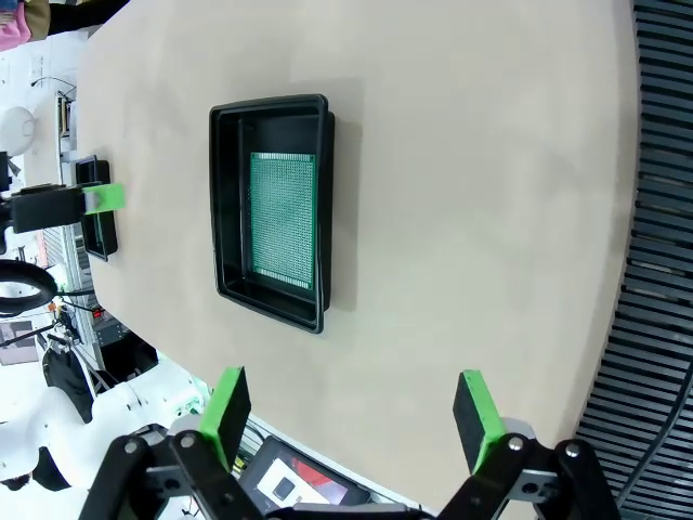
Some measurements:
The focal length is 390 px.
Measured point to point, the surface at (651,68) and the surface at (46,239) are 242.8 cm apart.
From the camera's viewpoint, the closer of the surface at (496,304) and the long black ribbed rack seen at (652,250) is the long black ribbed rack seen at (652,250).
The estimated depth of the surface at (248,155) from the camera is 35.5 cm.
